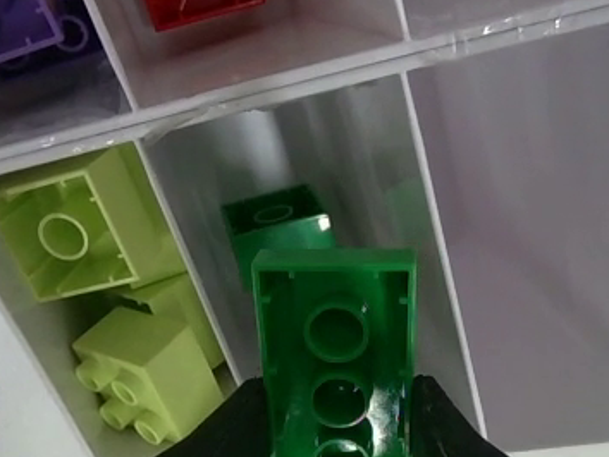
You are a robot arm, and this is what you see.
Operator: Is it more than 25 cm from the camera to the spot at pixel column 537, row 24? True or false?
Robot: False
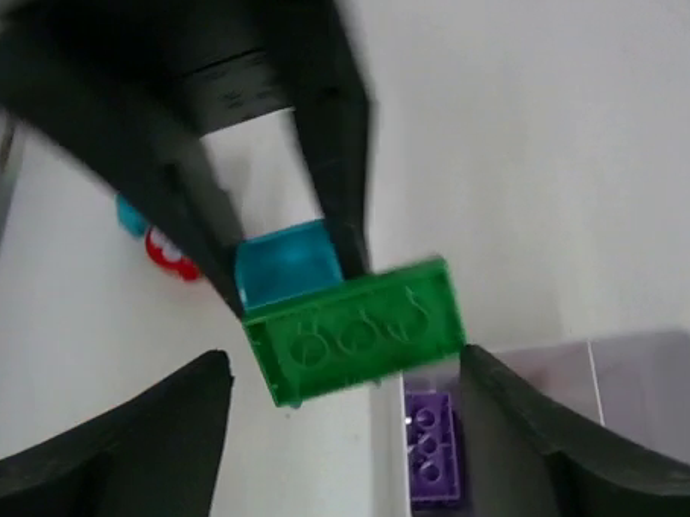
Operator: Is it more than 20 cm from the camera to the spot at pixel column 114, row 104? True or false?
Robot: False
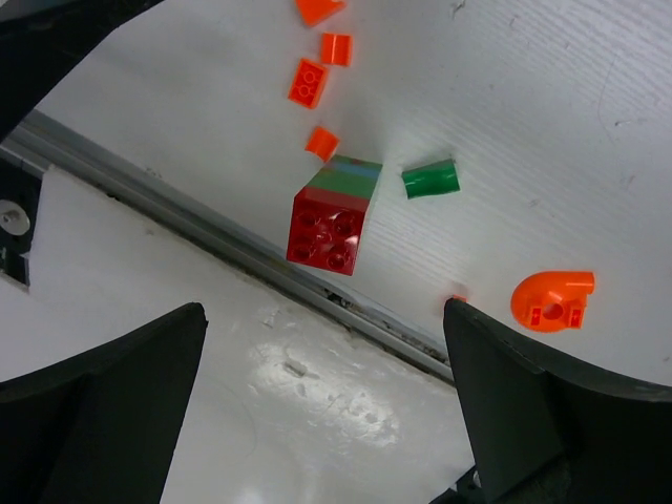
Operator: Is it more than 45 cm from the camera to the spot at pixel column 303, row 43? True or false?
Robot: False
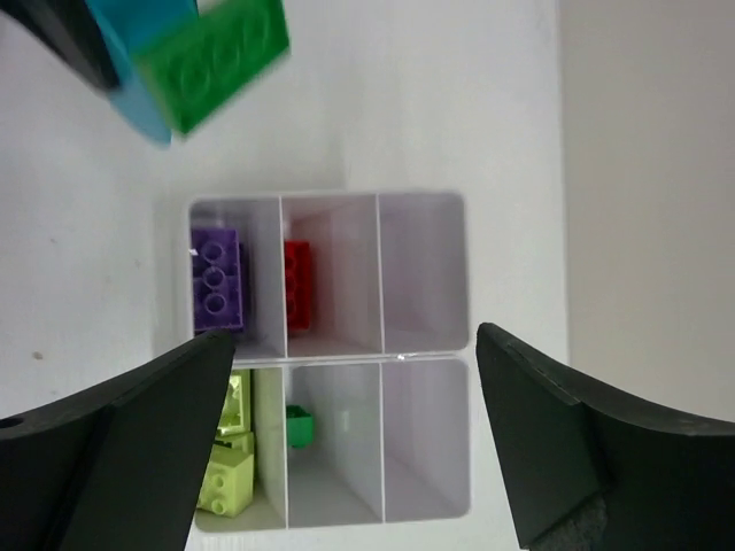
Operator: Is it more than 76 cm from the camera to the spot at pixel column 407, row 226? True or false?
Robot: False
